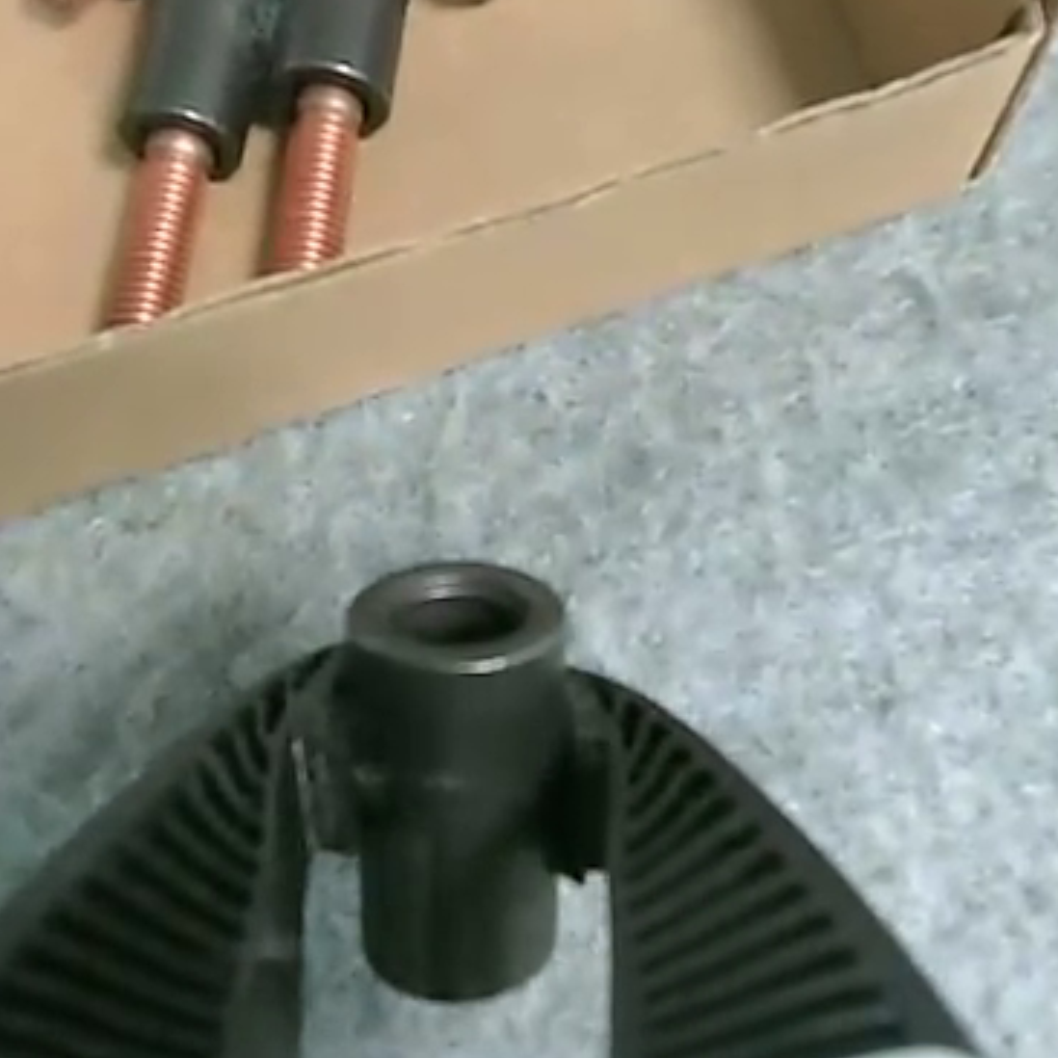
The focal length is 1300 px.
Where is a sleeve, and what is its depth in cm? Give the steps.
Position in the image: (452, 836)
Endpoints: (416, 568), (478, 997)
Apparent size = sqrt((478 - 416)^2 + (997 - 568)^2) = 433 px
Physical size: about 4.0 cm
Distance = focal length * physical size / apparent size = 1300 * 4.0 / 433 = 12.0 cm
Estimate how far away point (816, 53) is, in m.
0.19
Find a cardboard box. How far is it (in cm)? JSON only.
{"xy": [440, 316], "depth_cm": 16.2}
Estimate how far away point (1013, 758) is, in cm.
15.3
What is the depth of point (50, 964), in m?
0.08
